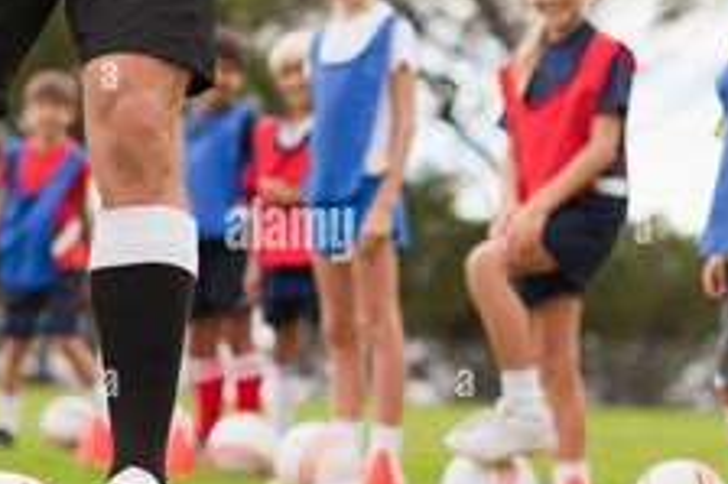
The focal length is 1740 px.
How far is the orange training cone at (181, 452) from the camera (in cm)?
921.9
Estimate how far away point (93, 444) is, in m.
9.613
